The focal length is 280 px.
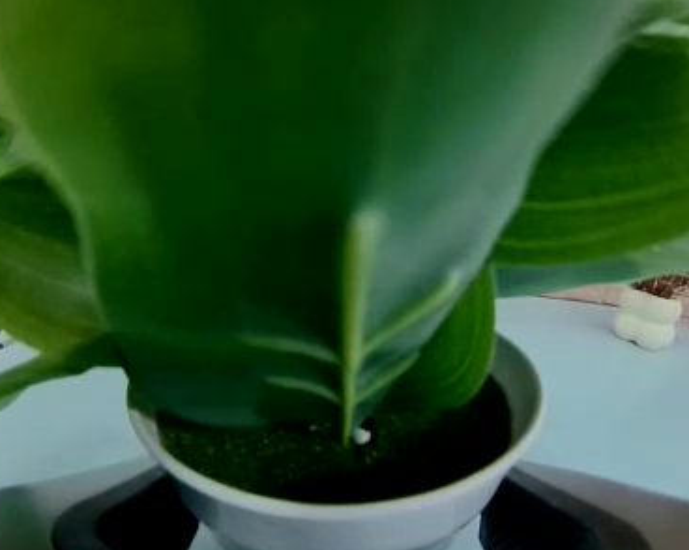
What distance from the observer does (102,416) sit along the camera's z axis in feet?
0.530

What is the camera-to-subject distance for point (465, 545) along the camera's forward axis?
0.289 ft

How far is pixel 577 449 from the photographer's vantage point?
0.454ft

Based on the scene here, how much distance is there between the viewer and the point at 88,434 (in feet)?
0.457

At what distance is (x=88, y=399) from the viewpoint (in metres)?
0.179
